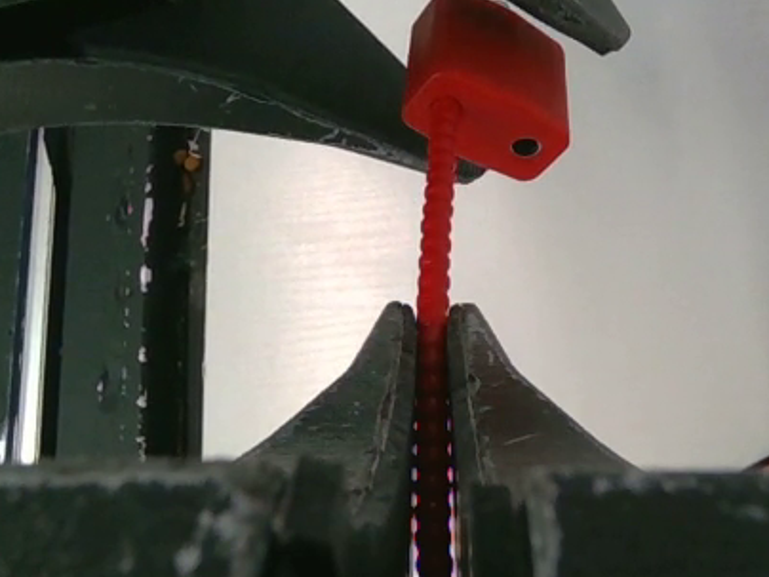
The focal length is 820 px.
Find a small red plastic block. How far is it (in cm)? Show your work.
Location: (486, 59)
Edge pixels: (412, 38), (568, 134)
Span in the image = √((568 - 412)² + (134 - 38)²) = 183 px
Physical span ≈ 3.7 cm
Distance from the camera = focal length × physical span / span in the image = 820 × 3.7 / 183 = 16.6 cm
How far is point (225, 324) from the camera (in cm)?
31.1
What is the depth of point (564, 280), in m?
0.277
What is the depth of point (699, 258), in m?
0.266
